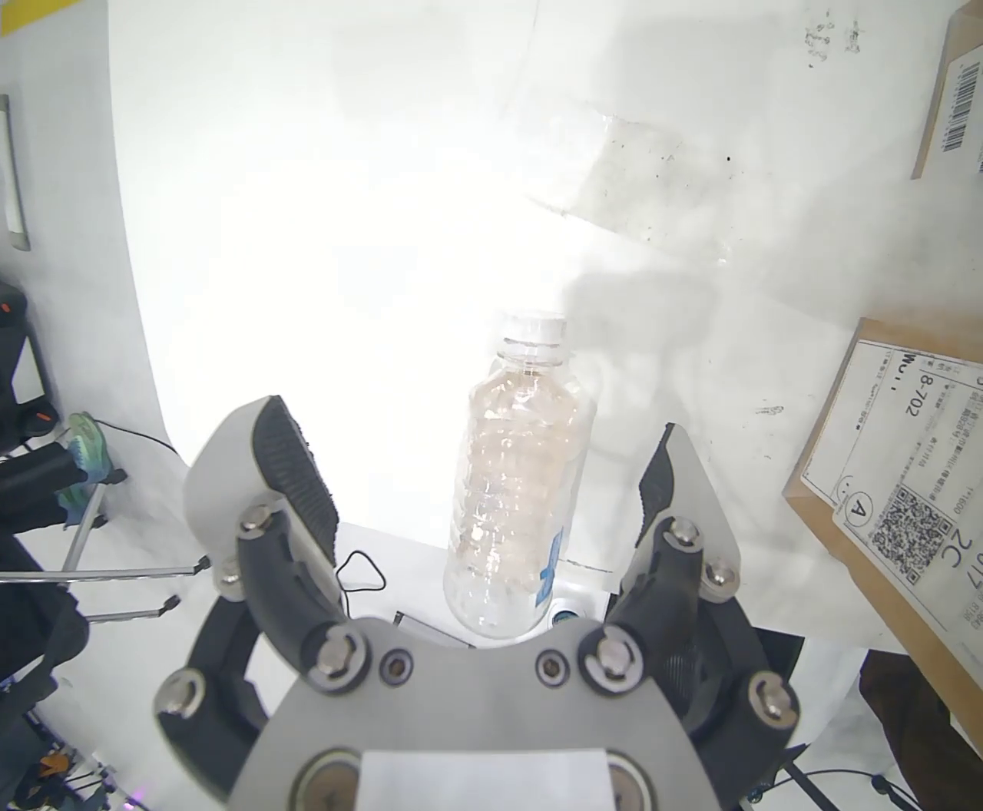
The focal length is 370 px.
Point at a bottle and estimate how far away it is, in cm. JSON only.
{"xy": [531, 418], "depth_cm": 18.2}
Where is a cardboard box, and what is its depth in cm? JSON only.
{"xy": [824, 488], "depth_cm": 16.7}
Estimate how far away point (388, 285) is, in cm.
21.5
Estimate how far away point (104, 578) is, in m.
1.056
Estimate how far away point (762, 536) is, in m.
0.213
